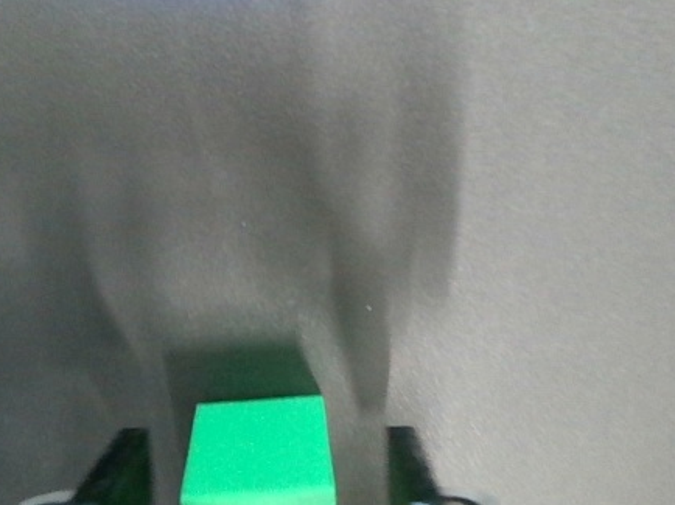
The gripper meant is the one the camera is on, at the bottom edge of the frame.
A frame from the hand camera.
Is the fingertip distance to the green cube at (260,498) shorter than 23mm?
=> No
